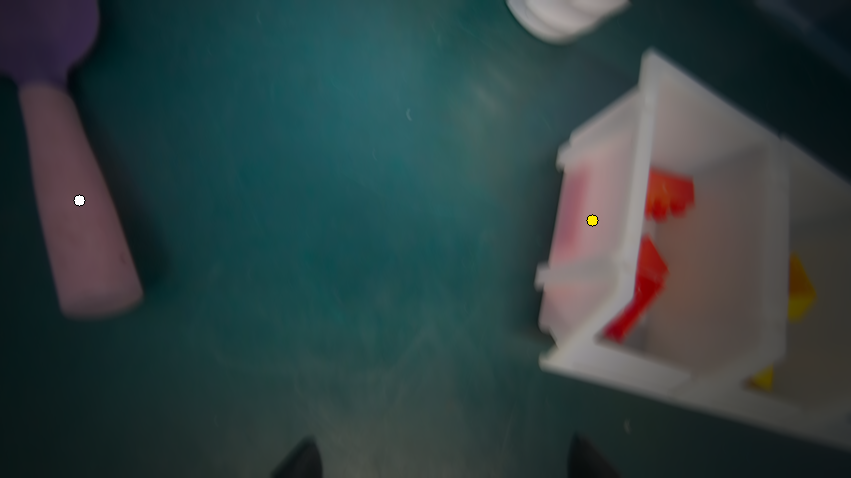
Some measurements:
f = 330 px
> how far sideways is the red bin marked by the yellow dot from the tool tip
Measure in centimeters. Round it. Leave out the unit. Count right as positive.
+9
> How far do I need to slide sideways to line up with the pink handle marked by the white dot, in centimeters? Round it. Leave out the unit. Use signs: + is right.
-15
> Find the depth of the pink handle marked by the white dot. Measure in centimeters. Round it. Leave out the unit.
14
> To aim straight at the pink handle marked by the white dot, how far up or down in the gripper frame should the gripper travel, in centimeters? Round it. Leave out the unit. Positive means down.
-4
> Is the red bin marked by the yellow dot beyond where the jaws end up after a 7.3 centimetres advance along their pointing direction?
Yes
